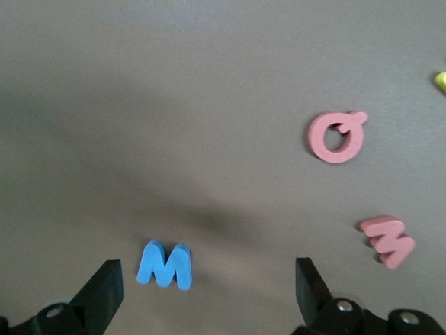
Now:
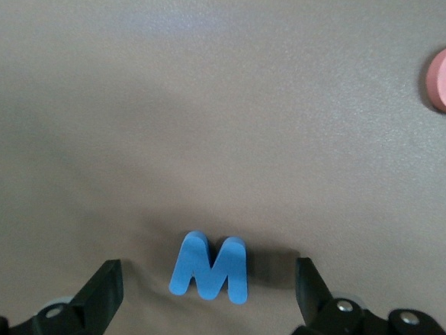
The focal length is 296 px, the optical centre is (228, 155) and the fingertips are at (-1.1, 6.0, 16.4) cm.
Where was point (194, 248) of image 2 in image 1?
[153, 252]
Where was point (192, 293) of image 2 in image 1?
[152, 282]
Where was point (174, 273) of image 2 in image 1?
[139, 269]
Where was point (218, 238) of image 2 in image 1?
[171, 244]
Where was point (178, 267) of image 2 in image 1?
[142, 265]
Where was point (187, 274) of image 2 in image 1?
[148, 269]
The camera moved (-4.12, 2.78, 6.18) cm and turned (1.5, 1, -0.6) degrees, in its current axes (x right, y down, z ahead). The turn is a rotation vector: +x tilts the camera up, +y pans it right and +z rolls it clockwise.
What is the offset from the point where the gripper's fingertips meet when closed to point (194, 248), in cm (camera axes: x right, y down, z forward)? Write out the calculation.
In image 1: (153, 252)
Lens distortion: small
Without the rotation = (153, 252) rotated by (-1.5, -1, 0.6) degrees = (146, 260)
Parallax in x = 146 − 194 = -48 px
Pixels from centre = 146 − 228 = -82 px
Depth = (focal length × move right − pixels from centre × move ahead) ÷ parallax = (296 × (-4.12) − (-82) × 6.18) ÷ (-48) = (-1219.52 − (-506.76)) ÷ (-48) = -712.76 ÷ (-48) = 14.8 cm
Right of the camera = (x − centre x) × depth ÷ focal length = (194 − 228) × 14.8 ÷ 296 = -1.7 cm
Down from the camera = (y − centre y) × depth ÷ focal length = (248 − 155) × 14.8 ÷ 296 = 4.7 cm
From the fingertips = (right, down, depth) − fingertips = (-1.7, 4.7, 14.8) − (-1.1, 6.0, 16.4) = (-0.6, -1.3, -1.6) cm
Between the fingers? maybe
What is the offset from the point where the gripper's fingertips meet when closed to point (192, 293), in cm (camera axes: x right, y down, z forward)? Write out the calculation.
In image 1: (152, 282)
Lens distortion: small
Without the rotation = (152, 282) rotated by (-1.5, -1, 0.6) degrees = (144, 291)
Parallax in x = 144 − 192 = -48 px
Pixels from centre = 144 − 228 = -84 px
Depth = (focal length × move right − pixels from centre × move ahead) ÷ parallax = (296 × (-4.12) − (-84) × 6.18) ÷ (-48) = (-1219.52 − (-519.12)) ÷ (-48) = -700.4 ÷ (-48) = 14.6 cm
Right of the camera = (x − centre x) × depth ÷ focal length = (192 − 228) × 14.6 ÷ 296 = -1.8 cm
Down from the camera = (y − centre y) × depth ÷ focal length = (293 − 155) × 14.6 ÷ 296 = 6.8 cm
From the fingertips = (right, down, depth) − fingertips = (-1.8, 6.8, 14.6) − (-1.1, 6.0, 16.4) = (-0.7, 0.8, -1.8) cm
Between the fingers? yes
